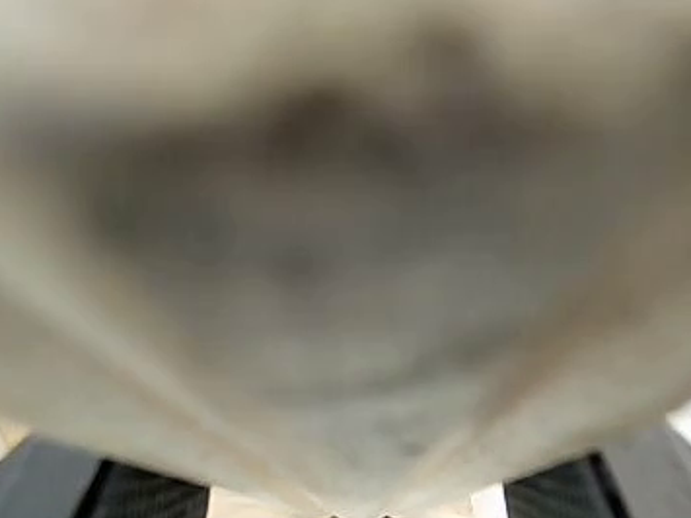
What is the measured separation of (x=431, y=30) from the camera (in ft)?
0.16

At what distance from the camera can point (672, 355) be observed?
0.06 meters

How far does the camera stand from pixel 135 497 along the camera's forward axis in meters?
0.06

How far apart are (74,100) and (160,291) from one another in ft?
0.06

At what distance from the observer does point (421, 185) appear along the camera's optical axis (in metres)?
0.05

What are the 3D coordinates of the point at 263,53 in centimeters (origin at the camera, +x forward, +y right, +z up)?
(5.1, -0.7, 1.8)

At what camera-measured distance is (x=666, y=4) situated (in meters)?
0.05

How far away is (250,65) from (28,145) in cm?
2.2

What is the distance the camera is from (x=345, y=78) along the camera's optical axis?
0.05 meters

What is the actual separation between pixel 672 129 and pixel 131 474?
5.9cm

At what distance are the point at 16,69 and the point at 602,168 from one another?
0.173ft

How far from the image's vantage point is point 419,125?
0.162 feet

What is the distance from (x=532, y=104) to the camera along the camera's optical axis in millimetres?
48

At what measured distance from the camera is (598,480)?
0.05 meters

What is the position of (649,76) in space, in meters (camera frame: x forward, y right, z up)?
(0.048, 0.025, 0.015)

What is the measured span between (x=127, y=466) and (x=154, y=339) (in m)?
0.01

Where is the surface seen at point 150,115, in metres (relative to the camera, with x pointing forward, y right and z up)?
(0.052, -0.017, 0.013)
